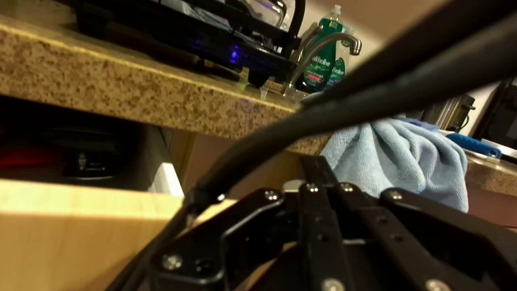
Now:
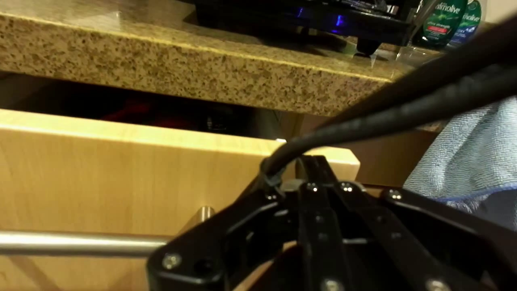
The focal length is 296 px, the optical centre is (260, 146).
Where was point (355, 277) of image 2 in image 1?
on the gripper
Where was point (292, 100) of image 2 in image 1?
[182, 116]
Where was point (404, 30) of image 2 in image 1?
[288, 67]
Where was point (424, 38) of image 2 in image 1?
[304, 83]
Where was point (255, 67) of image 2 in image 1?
[142, 78]
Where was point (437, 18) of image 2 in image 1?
[313, 68]
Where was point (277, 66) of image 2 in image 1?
[167, 79]
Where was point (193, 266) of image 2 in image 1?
on the gripper
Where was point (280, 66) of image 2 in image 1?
[170, 80]
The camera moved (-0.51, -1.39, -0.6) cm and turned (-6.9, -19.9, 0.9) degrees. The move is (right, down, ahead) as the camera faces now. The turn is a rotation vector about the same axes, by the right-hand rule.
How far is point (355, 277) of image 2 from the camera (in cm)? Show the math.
Same point in image 1: it moves with the camera, so can't triangulate
Depth by eye ≈ 8.1 cm
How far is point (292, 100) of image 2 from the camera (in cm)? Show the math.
Same point in image 1: (182, 116)
Lens distortion: small
With the camera's turn undone = (182, 116) rotated by (6.9, 19.9, -0.9) degrees = (286, 81)
Parallax in y = 81 - 100 = -19 px
Pixels from centre = 81 - 146 = -65 px
Depth = (focal length * move down - pixels from centre * move ahead) / parallax = (296 * (-1.39) - (-65) * (-0.6)) / (-19) = (-411.44 - 39) / (-19) = -450.44 / (-19) = 23.7 cm
